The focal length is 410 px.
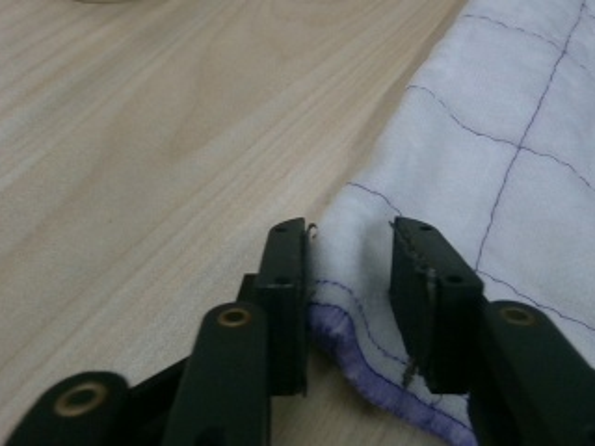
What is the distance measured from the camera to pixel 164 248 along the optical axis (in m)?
0.114

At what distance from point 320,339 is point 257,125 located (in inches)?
3.05

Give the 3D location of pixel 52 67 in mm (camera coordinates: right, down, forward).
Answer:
(-81, -52, 138)

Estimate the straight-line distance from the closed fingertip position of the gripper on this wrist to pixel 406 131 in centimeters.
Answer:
3.8

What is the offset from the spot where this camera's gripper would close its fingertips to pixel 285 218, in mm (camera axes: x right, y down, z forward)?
(-19, -9, 8)

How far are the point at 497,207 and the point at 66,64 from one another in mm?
146

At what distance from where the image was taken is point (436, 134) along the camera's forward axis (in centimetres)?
12.1

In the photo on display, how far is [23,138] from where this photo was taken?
0.412ft

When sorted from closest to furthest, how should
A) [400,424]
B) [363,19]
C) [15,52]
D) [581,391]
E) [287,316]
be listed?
1. [581,391]
2. [287,316]
3. [400,424]
4. [15,52]
5. [363,19]

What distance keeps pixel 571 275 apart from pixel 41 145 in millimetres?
155

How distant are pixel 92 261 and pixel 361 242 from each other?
72 millimetres

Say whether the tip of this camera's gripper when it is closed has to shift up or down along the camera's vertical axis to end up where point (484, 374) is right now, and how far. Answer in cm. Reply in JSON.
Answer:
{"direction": "down", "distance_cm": 1.8}

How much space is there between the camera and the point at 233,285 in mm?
111

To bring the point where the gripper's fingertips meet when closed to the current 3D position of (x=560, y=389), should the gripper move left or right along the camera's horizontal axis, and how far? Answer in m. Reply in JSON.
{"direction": "right", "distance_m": 0.019}

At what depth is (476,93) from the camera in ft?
0.446

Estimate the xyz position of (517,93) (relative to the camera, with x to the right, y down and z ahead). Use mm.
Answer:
(80, -47, 141)

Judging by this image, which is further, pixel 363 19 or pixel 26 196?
pixel 363 19

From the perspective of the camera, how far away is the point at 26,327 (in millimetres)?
102

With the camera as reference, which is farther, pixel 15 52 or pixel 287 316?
pixel 15 52

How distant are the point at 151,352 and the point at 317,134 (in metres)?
0.082

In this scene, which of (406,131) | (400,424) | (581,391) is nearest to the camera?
(581,391)

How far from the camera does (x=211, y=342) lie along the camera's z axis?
62mm

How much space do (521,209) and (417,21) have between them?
0.315 feet

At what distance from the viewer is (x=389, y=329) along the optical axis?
8.9cm

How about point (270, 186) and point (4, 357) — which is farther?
point (270, 186)

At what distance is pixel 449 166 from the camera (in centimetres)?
11.7

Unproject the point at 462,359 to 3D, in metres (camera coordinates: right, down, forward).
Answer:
(0.030, 0.025, 0.072)
